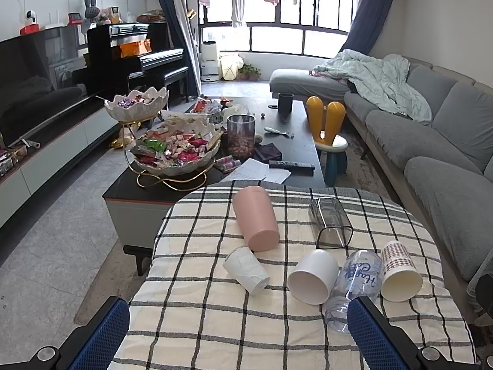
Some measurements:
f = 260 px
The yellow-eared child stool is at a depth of 137.1 cm.
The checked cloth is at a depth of 31.5 cm.
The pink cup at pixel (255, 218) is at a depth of 44.7 cm.
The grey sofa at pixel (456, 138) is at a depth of 121.8 cm.
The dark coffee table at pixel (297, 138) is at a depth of 108.5 cm.
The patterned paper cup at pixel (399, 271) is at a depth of 34.3 cm.
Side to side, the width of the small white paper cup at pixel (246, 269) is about 4.5 cm.
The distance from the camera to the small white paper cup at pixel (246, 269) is 38.5 cm.
